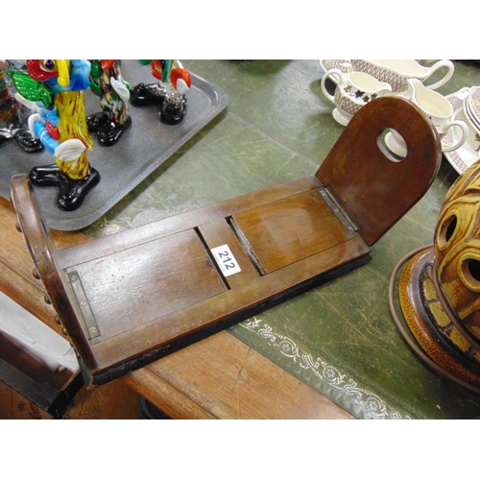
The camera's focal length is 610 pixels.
Question: How far into the scene is the colorful glass figurine seen at x=60, y=125, counting from the camera?
Answer: 77.0cm

